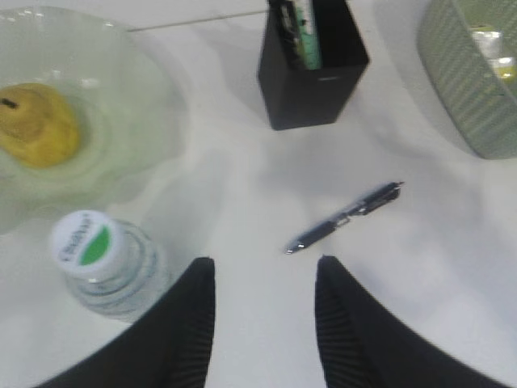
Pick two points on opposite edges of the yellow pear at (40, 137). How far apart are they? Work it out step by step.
Real size ≈ 7.1 cm
Opposite edges: (40, 84), (40, 167)
Size in pixels = 167 − 84 = 83 px
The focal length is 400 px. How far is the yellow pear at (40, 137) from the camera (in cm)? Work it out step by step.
Distance from the camera = focal length × real size / size in pixels = 400 × 7.1 / 83 = 34.2 cm
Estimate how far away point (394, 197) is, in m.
0.41
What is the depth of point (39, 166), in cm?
35.2
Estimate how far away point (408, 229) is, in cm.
40.2
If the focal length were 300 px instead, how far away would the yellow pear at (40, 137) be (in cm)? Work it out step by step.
Distance from the camera = focal length × real size / size in pixels = 300 × 7.1 / 83 = 25.7 cm
